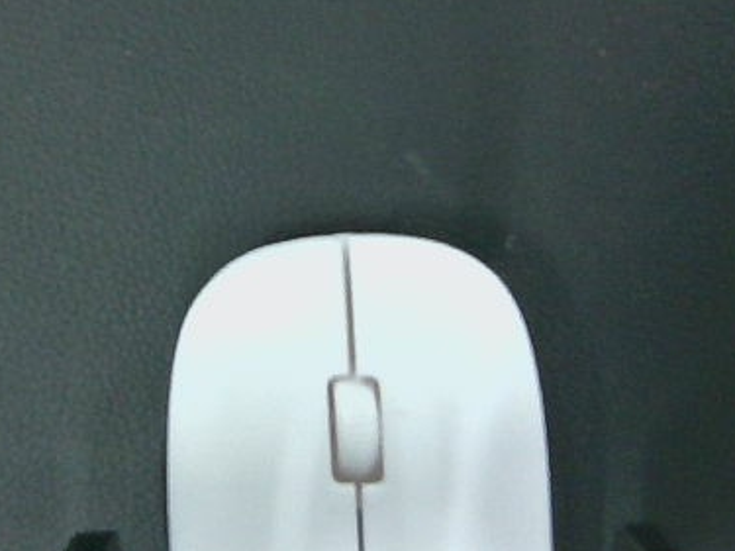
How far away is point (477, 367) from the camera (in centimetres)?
14.2

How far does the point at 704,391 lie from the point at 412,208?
0.061 m

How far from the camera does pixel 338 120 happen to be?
5.96 inches

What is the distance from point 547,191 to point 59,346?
88 mm

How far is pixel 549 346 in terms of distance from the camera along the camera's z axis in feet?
0.529

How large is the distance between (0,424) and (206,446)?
0.043 m

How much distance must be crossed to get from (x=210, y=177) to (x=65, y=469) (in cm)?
5.8

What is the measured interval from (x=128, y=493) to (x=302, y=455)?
0.132ft

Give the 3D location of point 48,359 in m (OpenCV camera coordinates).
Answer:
(-0.056, 0.015, 0.156)

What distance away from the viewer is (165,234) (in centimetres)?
15.3

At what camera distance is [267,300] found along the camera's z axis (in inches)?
5.51

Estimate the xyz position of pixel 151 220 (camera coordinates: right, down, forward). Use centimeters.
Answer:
(-3.7, -0.9, 15.2)

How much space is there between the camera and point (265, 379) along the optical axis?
0.140m

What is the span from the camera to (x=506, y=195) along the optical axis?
6.13 inches

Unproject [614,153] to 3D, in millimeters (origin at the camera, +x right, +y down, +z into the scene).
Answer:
(42, -21, 156)

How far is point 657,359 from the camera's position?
0.163m

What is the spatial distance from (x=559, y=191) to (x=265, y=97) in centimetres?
5.2

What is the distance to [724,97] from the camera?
155 millimetres
